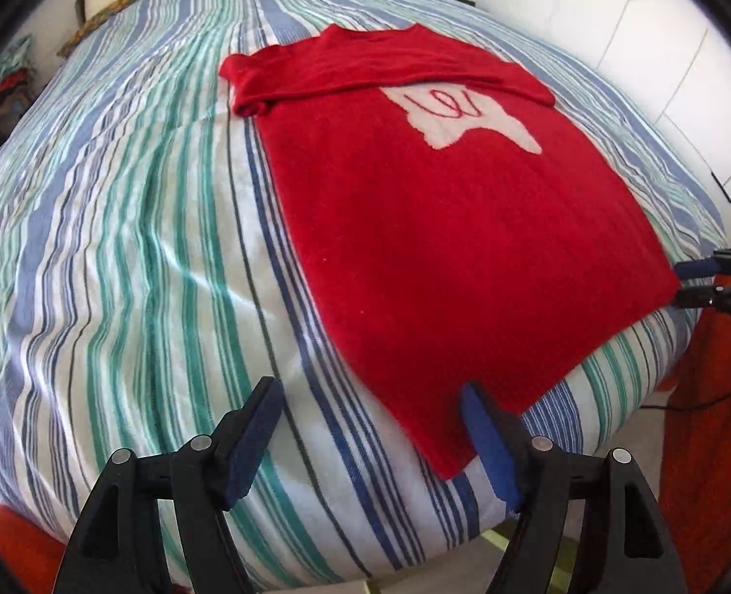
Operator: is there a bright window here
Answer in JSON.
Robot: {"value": false}
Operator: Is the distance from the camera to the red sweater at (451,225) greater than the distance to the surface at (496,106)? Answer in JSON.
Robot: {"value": false}
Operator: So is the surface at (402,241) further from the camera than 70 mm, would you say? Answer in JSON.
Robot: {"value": true}
